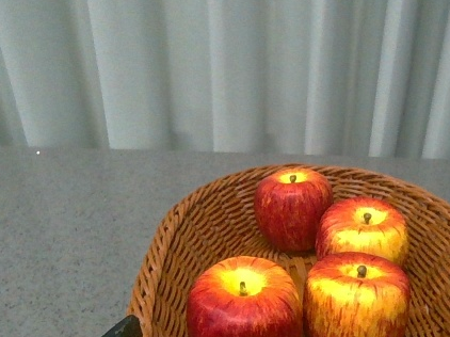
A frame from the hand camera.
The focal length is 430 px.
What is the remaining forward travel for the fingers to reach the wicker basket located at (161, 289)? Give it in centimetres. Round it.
14cm
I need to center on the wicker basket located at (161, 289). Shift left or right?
left
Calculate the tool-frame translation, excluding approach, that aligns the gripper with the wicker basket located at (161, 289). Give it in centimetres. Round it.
left 8cm / down 10cm
